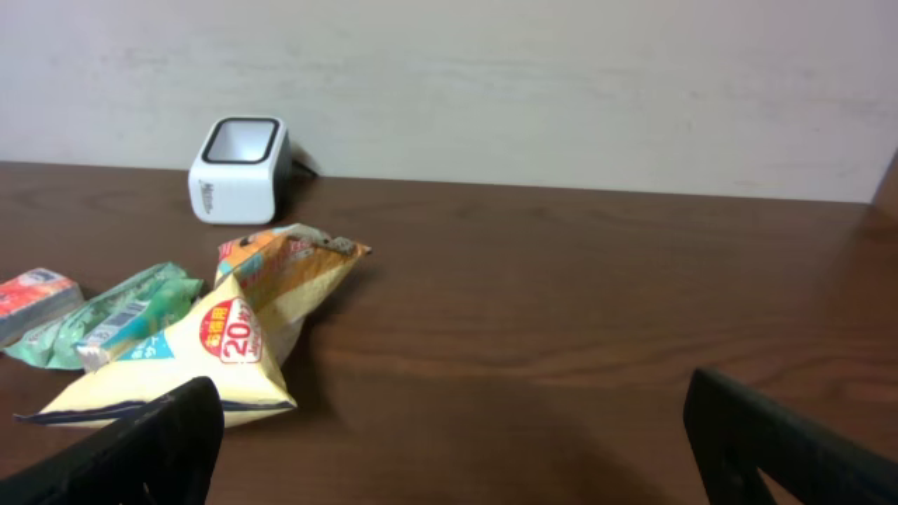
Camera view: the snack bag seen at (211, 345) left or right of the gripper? Left, judging by the image.
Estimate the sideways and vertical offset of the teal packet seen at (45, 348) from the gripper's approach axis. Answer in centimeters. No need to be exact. Move the gripper 26 cm left and 11 cm down.
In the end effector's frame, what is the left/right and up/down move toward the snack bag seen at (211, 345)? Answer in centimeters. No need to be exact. The alignment correction needed for the snack bag seen at (211, 345) in the gripper frame is 12 cm left and 7 cm down.
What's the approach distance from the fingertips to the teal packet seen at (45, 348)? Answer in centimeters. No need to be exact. 17 cm in the pointing direction.
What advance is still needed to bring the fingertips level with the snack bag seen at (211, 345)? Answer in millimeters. Roughly 115 mm ahead of the tips.
